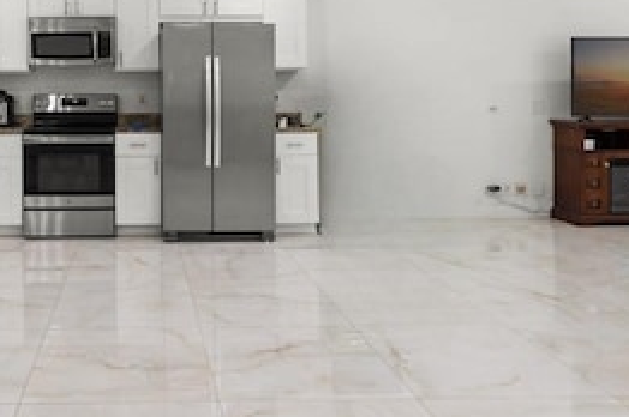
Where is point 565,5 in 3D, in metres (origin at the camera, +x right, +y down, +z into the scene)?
(2.28, -1.96, 7.04)

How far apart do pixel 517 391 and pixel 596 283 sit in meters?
2.02

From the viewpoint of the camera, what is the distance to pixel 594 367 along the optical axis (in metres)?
3.67

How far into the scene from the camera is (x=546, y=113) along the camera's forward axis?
717 centimetres

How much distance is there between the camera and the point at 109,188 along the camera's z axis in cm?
567

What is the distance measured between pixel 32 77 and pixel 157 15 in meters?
1.34

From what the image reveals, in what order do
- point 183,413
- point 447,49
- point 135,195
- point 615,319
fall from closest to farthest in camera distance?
point 183,413
point 615,319
point 135,195
point 447,49

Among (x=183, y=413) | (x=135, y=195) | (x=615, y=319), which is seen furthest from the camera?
(x=135, y=195)

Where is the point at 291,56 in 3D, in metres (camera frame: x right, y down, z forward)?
(-0.21, -1.34, 6.06)

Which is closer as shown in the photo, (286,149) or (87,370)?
(87,370)

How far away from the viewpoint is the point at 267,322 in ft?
13.0

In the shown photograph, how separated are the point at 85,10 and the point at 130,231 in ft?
6.47

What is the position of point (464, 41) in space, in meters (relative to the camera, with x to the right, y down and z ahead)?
(1.36, -1.61, 6.87)

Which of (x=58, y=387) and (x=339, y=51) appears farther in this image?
(x=339, y=51)

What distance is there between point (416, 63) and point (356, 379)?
4.15 m

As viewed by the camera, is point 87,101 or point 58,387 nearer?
point 58,387

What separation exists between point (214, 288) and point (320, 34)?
9.87 feet

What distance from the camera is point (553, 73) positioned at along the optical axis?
23.4 feet

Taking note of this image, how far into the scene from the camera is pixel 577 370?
3627 mm

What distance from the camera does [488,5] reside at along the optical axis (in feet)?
22.6

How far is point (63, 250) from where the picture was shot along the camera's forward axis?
17.3 feet

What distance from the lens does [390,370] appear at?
11.3 ft

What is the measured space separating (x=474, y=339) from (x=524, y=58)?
3.91m
